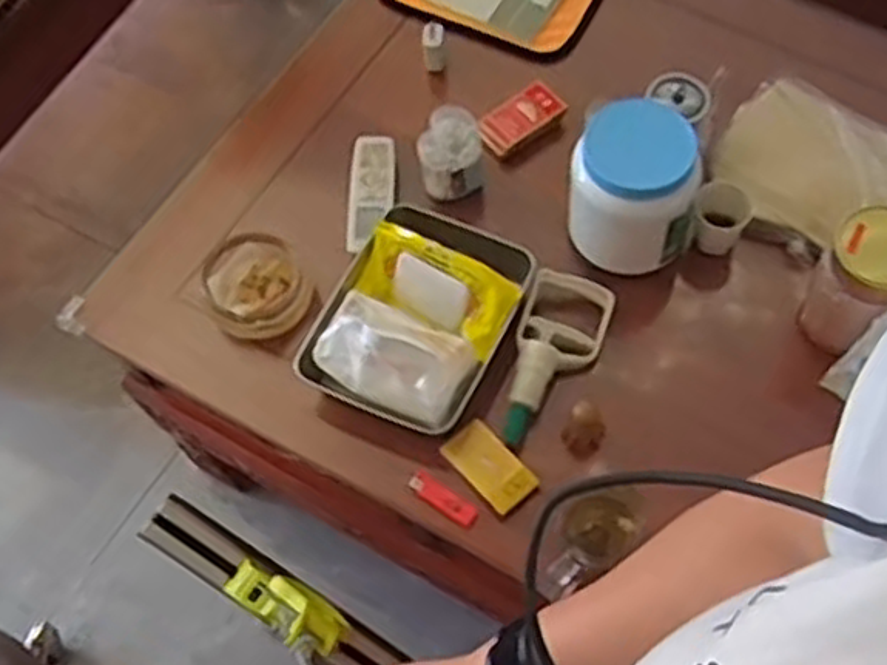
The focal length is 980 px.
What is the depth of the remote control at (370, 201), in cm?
116.8
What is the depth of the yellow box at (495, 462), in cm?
104.6
